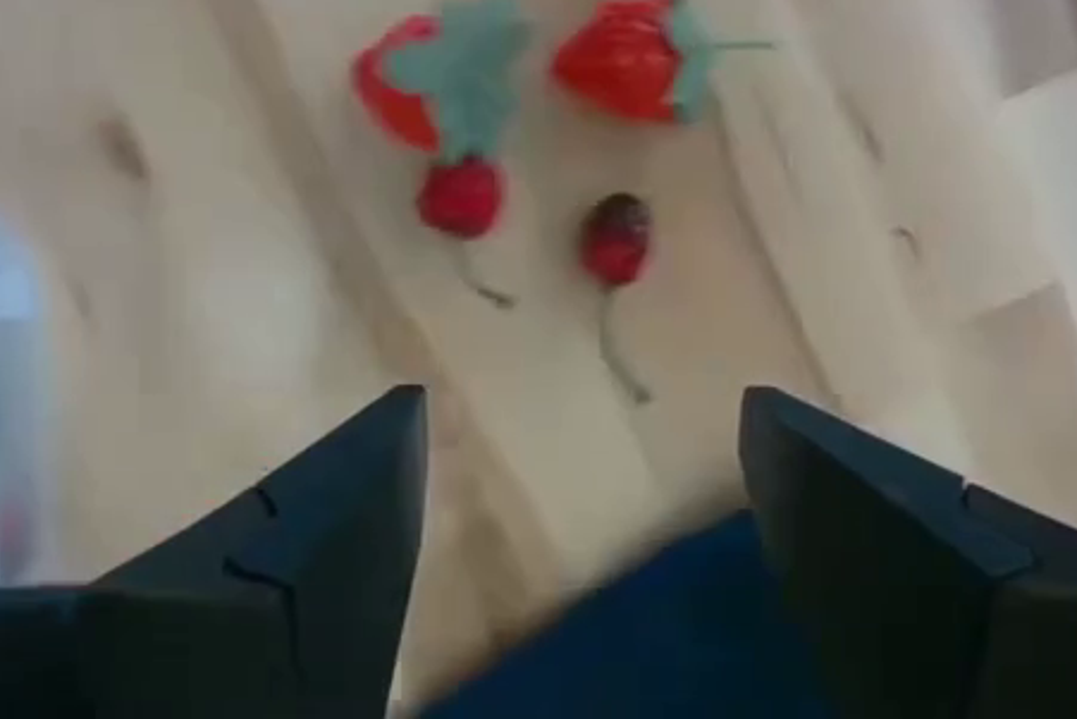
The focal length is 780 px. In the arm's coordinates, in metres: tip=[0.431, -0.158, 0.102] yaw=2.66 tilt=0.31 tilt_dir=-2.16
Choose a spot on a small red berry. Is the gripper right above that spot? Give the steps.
Small red berry: at (464, 199)
Going straight down, the gripper lands at: (556, 332)
Gap right in the picture ≈ -0.024 m
Gap up in the picture ≈ 0.036 m
Picture right, in the arm's axes = (cos(yaw), sin(yaw)) = (cos(2.66), sin(2.66)) = (-0.886, 0.463)
Picture up, in the arm's axes = (-sin(yaw), cos(yaw)) = (-0.463, -0.886)
Move = gap right × picture right + gap up × picture up = -0.024 × (-0.886, 0.463) + 0.036 × (-0.463, -0.886) = (0.005, -0.043) m
Target = tip + move = (0.431, -0.158) + (0.005, -0.043) = (0.436, -0.201) m
Distance to move = √(0.005² + (-0.043)²) = 0.043 m
Lined up (within 0.02 m)? 0.043 ≥ 0.02, so no
